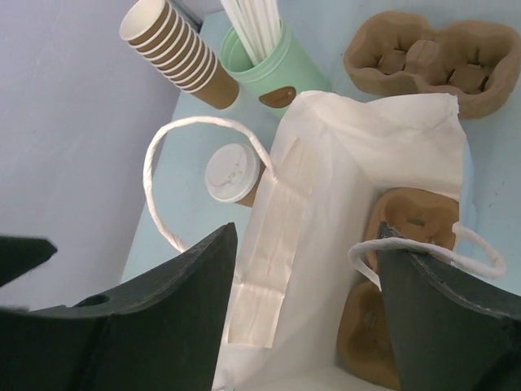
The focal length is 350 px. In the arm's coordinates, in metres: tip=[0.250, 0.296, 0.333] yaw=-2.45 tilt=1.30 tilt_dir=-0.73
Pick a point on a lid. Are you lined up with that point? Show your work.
Lid: at (233, 169)
Going straight down, the gripper lands at: (437, 297)
Error right in the image ≈ -0.230 m
Error up in the image ≈ 0.172 m
Image right, in the arm's axes = (cos(yaw), sin(yaw)) = (cos(-2.45), sin(-2.45)) = (-0.770, -0.638)
Image up, in the arm's axes = (-sin(yaw), cos(yaw)) = (0.638, -0.770)
Move = error right × image right + error up × image up = -0.230 × (-0.770, -0.638) + 0.172 × (0.638, -0.770) = (0.287, 0.014) m
Target = tip + move = (0.250, 0.296) + (0.287, 0.014) = (0.537, 0.310) m
Length of the move = √(0.287² + 0.014²) = 0.287 m
Lined up (within 0.02 m)? 0.287 ≥ 0.02, so no
